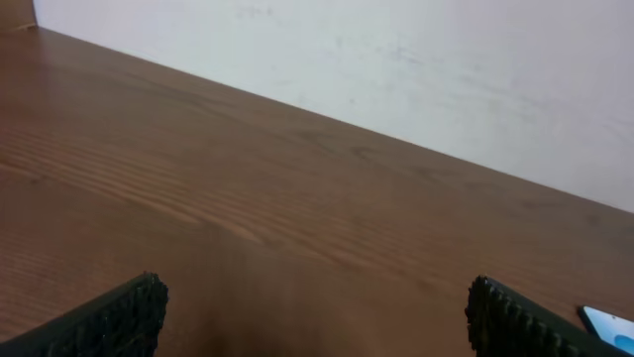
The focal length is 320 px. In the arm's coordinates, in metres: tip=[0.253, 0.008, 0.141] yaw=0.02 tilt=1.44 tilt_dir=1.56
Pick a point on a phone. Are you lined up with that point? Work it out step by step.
Phone: pixel (612, 328)
Going straight down, the gripper lands: below the picture
Gap right in the picture: about 0.371 m
Gap up in the picture: about 0.138 m
Picture right, in the arm's axes = (cos(yaw), sin(yaw)) = (cos(0.02), sin(0.02)) = (1.000, 0.020)
Picture up, in the arm's axes = (-sin(yaw), cos(yaw)) = (-0.020, 1.000)
Move = gap right * picture right + gap up * picture up = 0.371 * (1.000, 0.020) + 0.138 * (-0.020, 1.000) = (0.368, 0.145) m
New position = tip + move = (0.253, 0.008) + (0.368, 0.145) = (0.621, 0.153) m
Distance to move = sqrt(0.368^2 + 0.145^2) = 0.396 m
Lined up (within 0.02 m)? 0.396 >= 0.02, so no
